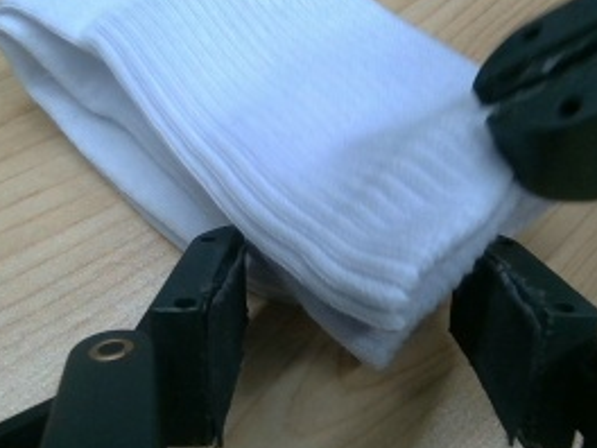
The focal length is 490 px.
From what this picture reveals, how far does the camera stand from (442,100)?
11.0 cm

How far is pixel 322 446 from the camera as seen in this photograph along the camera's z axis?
0.321ft

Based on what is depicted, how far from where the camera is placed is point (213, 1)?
0.404 ft

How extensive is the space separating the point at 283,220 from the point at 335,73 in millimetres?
46

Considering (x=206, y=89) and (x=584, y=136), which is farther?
(x=206, y=89)

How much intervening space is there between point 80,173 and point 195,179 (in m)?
0.043

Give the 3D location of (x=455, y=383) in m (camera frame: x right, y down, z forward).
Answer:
(0.035, 0.035, 0.107)

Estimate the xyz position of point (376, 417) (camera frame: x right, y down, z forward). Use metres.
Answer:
(0.016, 0.041, 0.102)

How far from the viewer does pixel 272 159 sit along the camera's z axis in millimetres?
99

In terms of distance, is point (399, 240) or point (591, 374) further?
point (399, 240)

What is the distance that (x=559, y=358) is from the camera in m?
0.062

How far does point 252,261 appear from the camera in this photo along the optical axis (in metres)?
0.104

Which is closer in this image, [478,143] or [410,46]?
[478,143]

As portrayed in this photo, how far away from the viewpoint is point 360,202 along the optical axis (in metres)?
0.089

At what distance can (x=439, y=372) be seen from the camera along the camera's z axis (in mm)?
108

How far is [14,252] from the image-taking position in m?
0.117

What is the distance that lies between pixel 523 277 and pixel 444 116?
3.4cm

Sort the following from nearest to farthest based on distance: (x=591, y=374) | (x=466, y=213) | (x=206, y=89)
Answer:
(x=591, y=374) < (x=466, y=213) < (x=206, y=89)

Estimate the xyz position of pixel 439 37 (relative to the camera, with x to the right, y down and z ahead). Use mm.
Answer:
(50, -65, 173)

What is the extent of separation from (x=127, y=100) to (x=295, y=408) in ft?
0.252

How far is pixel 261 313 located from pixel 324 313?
19 millimetres

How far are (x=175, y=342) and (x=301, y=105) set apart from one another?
2.57 inches

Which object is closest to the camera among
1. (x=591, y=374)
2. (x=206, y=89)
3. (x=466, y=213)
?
(x=591, y=374)
